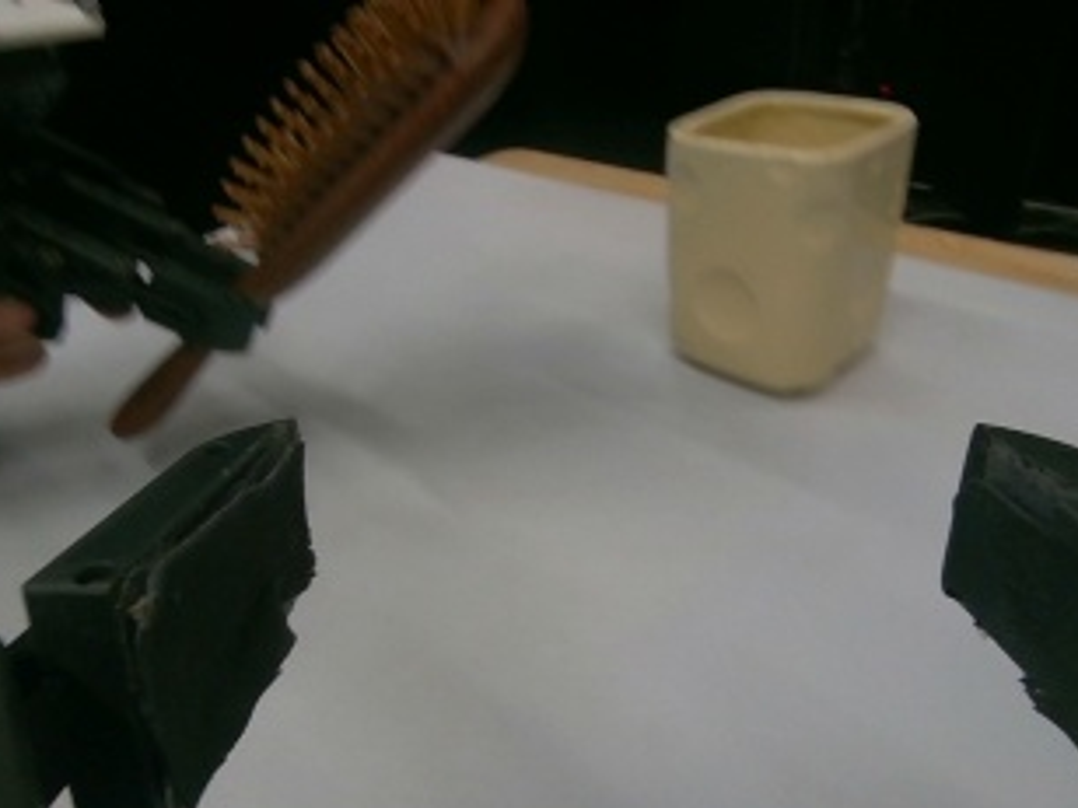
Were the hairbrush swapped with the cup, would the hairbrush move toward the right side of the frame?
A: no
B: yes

B

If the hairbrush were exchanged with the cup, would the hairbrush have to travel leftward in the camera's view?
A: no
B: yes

A

